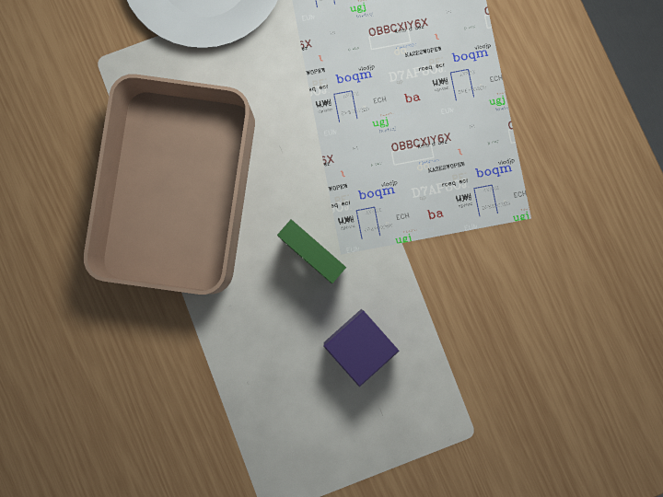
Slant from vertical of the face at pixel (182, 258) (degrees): 90°
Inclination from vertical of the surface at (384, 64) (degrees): 90°
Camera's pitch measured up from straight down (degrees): 3°
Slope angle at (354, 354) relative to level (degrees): 0°
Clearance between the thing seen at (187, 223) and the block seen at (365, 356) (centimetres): 11.8cm
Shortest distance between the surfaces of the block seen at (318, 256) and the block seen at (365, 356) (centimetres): 4.1cm
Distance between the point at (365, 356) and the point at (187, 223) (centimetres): 23.8cm
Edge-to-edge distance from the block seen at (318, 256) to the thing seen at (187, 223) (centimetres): 4.6cm
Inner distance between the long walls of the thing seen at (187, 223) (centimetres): 13.5cm
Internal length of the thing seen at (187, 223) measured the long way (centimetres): 20.3cm
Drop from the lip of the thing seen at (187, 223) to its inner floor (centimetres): 5.3cm
